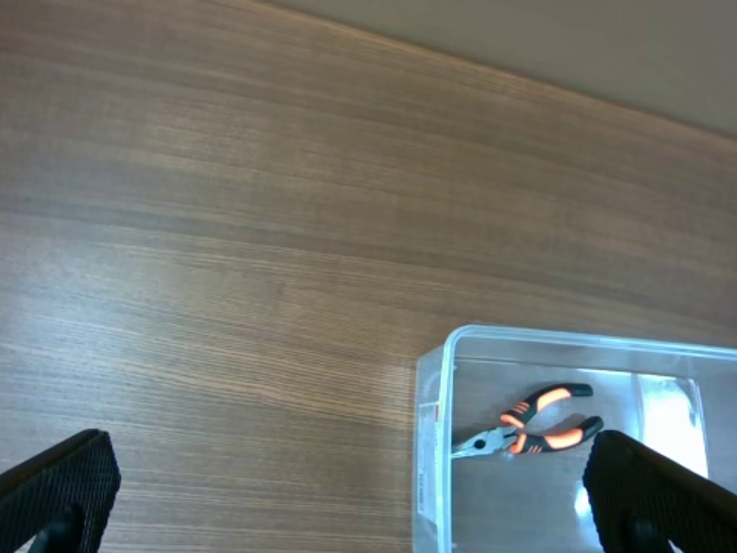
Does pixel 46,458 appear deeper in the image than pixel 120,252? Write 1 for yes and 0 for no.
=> 0
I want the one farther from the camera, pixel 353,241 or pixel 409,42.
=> Pixel 409,42.
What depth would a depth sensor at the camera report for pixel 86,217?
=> ~15.9 inches.
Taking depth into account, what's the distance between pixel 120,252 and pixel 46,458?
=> ~14.3 inches.
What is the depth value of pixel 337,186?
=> ~18.2 inches.
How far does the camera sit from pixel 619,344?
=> ~15.4 inches.
